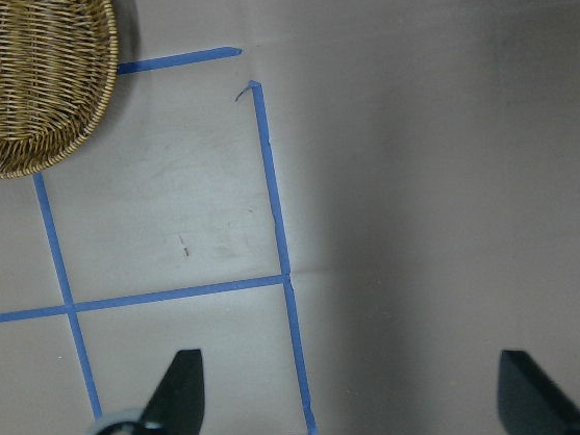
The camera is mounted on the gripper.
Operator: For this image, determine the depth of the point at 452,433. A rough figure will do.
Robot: Maybe 0.54 m.
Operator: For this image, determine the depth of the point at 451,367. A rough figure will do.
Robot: Maybe 0.52 m.
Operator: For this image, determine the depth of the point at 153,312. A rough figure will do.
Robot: Maybe 0.52 m.
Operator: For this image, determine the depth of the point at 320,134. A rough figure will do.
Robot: Maybe 0.48 m.
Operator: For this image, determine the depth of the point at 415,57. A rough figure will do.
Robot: Maybe 0.46 m.
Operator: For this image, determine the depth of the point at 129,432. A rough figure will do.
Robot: Maybe 0.11 m.
